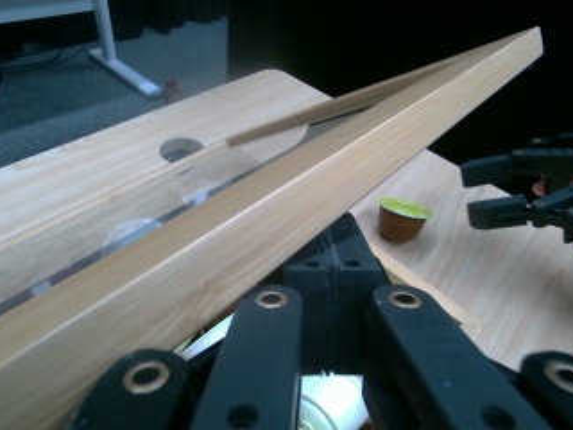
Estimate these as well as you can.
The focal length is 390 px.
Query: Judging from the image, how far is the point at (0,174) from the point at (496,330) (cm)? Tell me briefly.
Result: Between the point at (0,174) and the point at (496,330), the distance is 48.1 cm.
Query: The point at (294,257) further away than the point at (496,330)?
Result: No
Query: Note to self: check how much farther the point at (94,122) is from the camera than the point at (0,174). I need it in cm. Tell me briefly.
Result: In this image, the point at (94,122) is behind the point at (0,174) by roughly 111.1 cm.
